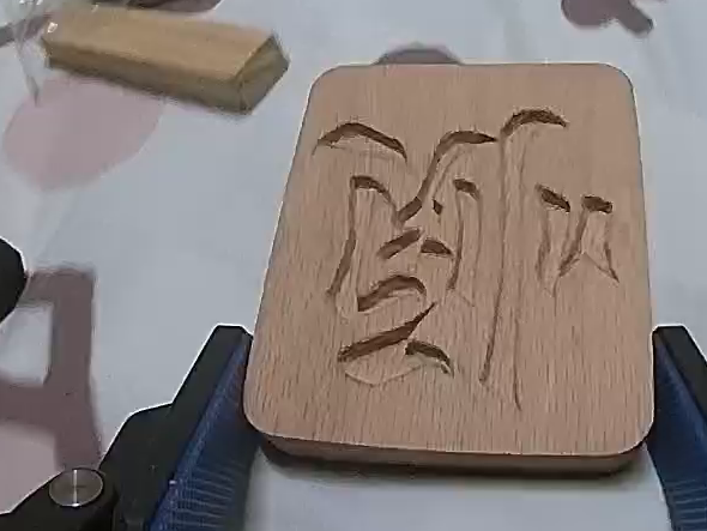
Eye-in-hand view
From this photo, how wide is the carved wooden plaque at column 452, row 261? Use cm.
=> 6.2 cm
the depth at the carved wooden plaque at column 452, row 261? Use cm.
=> Somewhere near 11.7 cm.
